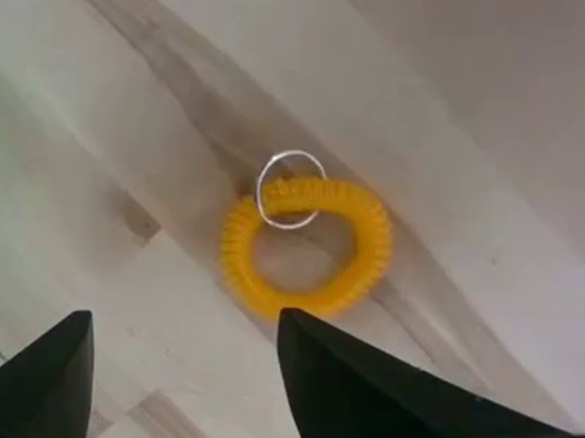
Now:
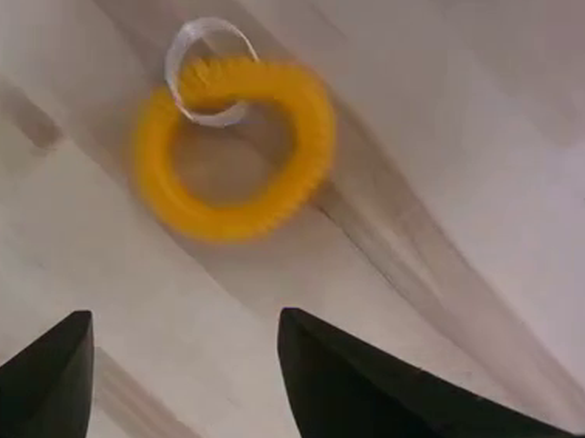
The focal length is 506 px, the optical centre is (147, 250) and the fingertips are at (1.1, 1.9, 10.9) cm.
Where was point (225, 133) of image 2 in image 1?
[299, 237]
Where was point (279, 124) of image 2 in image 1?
[345, 232]
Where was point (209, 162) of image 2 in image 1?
[284, 259]
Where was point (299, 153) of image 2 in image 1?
[361, 255]
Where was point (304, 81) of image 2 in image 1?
[367, 199]
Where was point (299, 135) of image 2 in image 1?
[362, 241]
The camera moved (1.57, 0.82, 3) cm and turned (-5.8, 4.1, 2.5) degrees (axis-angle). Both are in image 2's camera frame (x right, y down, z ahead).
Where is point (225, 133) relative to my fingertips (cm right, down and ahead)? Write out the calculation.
In image 1: (299, 237)
Lens distortion: small
Without the rotation = (299, 237) rotated by (5.8, -4.1, -2.5) degrees = (260, 180)
Shift in y = 180 - 133 = 47 px
Pixels from centre = 180 - 250 = -70 px
Depth = (focal length * move down - pixels from centre * move ahead) / shift = (506 * 0.82 - (-70) * 3) / 47 = (414.92 - (-210)) / 47 = 624.92 / 47 = 13.3 cm
Right of the camera = (x - centre x) * depth / focal length = (225 - 147) * 13.3 / 506 = 2.1 cm
Down from the camera = (y - centre y) * depth / focal length = (133 - 250) * 13.3 / 506 = -3.1 cm
From the fingertips = (right, down, depth) - fingertips = (2.1, -3.1, 13.3) - (1.1, 1.9, 10.9) = (1.0, -5.0, 2.4) cm
Would the fingertips close on that exact spot? no
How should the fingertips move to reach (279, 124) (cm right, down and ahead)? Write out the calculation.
In image 1: (345, 232)
Lens distortion: small
Without the rotation = (345, 232) rotated by (5.8, -4.1, -2.5) degrees = (304, 174)
Shift in y = 174 - 124 = 50 px
Pixels from centre = 174 - 250 = -76 px
Depth = (focal length * move down - pixels from centre * move ahead) / shift = (506 * 0.82 - (-76) * 3) / 50 = (414.92 - (-228)) / 50 = 642.92 / 50 = 12.9 cm
Right of the camera = (x - centre x) * depth / focal length = (279 - 147) * 12.9 / 506 = 3.4 cm
Down from the camera = (y - centre y) * depth / focal length = (124 - 250) * 12.9 / 506 = -3.2 cm
From the fingertips = (right, down, depth) - fingertips = (3.4, -3.2, 12.9) - (1.1, 1.9, 10.9) = (2.3, -5.1, 2.0) cm
Would the fingertips close on that exact spot? no
